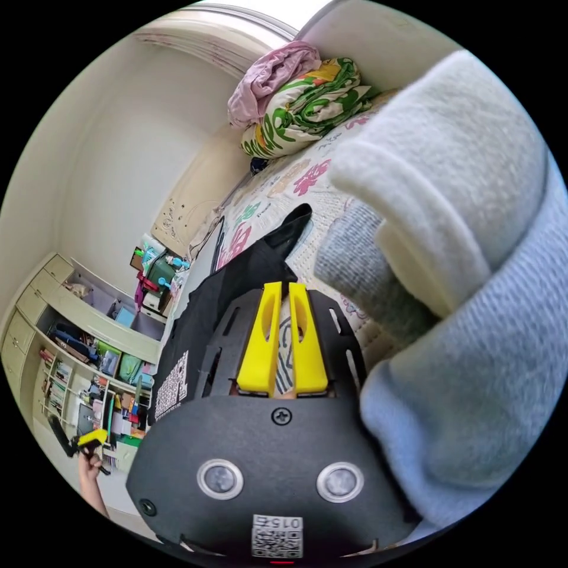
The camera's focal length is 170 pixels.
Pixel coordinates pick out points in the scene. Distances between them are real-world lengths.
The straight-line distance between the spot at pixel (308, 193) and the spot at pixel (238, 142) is 334.5 centimeters.
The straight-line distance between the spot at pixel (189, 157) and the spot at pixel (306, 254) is 393.5 centimeters.
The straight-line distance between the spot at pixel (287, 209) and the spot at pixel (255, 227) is 25.2 centimeters.
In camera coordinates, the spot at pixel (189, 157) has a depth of 254.3 centimeters.
